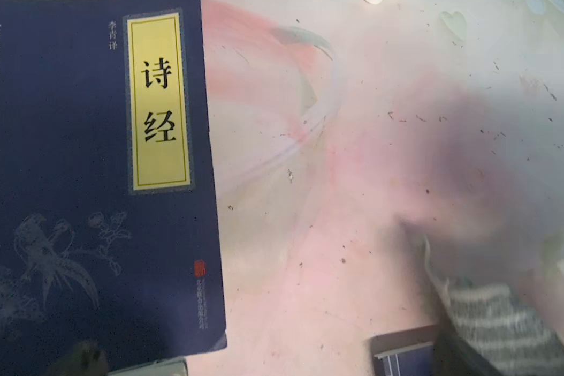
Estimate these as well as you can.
- From the camera's view, which way should the gripper move to get away from the book at pixel (73, 250): right or left?
A) left
B) right
- B)
- If I slice the image with a vertical cut through the gripper, which piece, left or right, would not contain the book at pixel (73, 250)?
A) right
B) left
- A)
